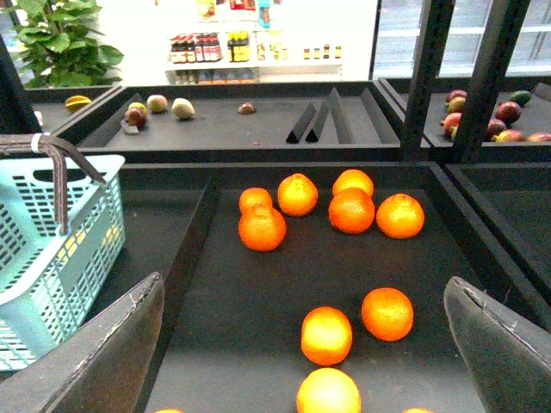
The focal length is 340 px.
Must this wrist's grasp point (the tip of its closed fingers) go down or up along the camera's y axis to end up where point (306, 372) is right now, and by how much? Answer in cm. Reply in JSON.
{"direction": "down", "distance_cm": 21.2}

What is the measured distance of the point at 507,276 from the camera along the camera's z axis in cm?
55.6

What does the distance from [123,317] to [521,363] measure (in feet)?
0.287

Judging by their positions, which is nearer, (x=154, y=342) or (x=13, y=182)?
(x=154, y=342)

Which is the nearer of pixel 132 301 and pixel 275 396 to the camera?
pixel 132 301

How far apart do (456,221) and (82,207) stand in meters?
0.705

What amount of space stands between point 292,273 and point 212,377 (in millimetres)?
243

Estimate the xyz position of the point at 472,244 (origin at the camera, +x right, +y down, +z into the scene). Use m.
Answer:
(0.382, 0.067, 0.662)

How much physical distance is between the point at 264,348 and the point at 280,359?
3.3 cm

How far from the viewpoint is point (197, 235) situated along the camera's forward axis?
732 mm

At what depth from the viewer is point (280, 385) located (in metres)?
0.484

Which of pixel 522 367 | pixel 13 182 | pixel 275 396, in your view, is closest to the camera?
pixel 522 367

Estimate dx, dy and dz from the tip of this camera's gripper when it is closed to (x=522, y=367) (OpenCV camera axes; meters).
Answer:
(0.045, 0.011, -0.028)

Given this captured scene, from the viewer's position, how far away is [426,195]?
86.5 centimetres

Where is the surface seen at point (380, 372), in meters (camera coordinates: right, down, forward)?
(0.150, 0.232, 0.486)

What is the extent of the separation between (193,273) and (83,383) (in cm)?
63.5

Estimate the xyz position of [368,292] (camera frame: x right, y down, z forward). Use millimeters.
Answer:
(165, 148, 614)

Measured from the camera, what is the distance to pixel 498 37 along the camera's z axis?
69.9 centimetres

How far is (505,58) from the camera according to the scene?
0.729m

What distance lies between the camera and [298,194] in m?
0.781

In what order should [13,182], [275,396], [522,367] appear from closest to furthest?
[522,367] < [275,396] < [13,182]

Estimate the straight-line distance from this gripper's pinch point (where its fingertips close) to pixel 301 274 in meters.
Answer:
0.575

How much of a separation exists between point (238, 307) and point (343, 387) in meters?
0.246

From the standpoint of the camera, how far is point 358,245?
2.375ft

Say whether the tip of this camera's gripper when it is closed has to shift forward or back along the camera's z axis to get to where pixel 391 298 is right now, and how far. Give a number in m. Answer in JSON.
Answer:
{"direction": "forward", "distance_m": 0.420}

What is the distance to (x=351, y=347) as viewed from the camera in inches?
20.53

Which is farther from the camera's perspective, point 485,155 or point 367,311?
point 485,155
